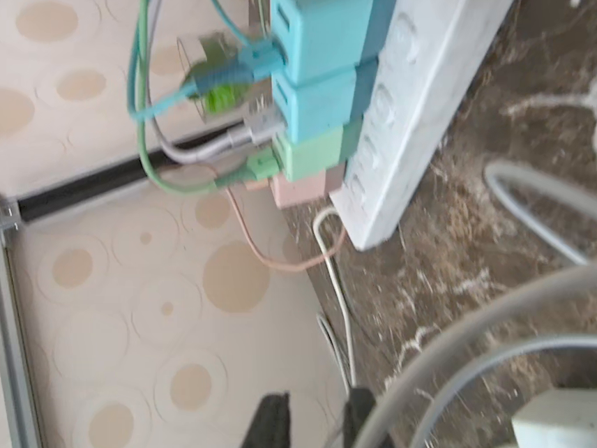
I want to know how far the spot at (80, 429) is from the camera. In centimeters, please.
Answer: 70.2 cm
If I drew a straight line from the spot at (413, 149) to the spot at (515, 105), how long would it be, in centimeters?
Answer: 5.7 cm
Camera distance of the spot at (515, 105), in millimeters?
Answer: 180 mm
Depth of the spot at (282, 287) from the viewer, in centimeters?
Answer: 77.9 cm
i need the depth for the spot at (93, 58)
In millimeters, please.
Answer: 549 mm
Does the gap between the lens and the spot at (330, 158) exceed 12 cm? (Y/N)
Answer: Y
